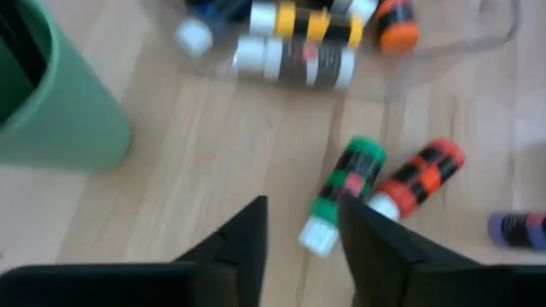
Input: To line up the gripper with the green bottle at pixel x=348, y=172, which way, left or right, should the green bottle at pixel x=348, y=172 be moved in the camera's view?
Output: Left.
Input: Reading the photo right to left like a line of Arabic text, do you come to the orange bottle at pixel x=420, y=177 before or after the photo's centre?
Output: Before.
